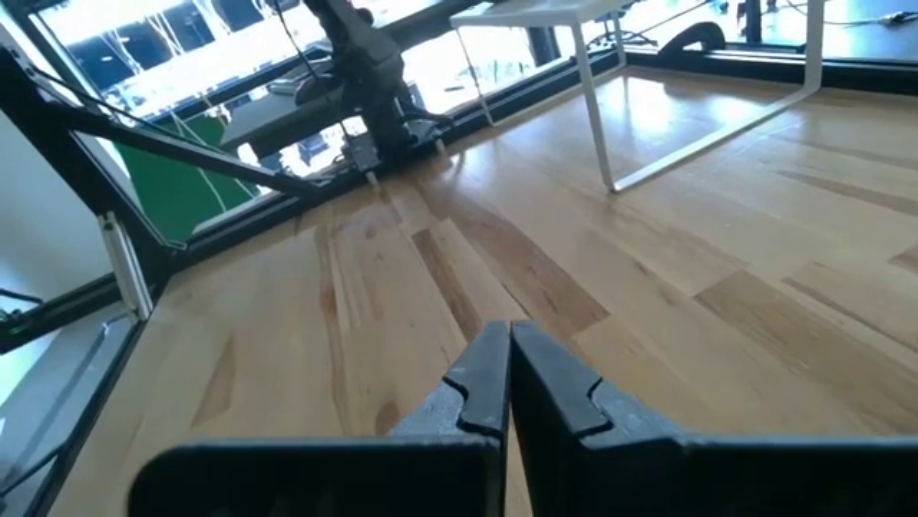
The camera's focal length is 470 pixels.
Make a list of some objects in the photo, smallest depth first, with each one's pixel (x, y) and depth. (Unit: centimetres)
- white metal frame stand: [812, 82], 43.0 cm
- white metal frame stand: [135, 295], 55.0 cm

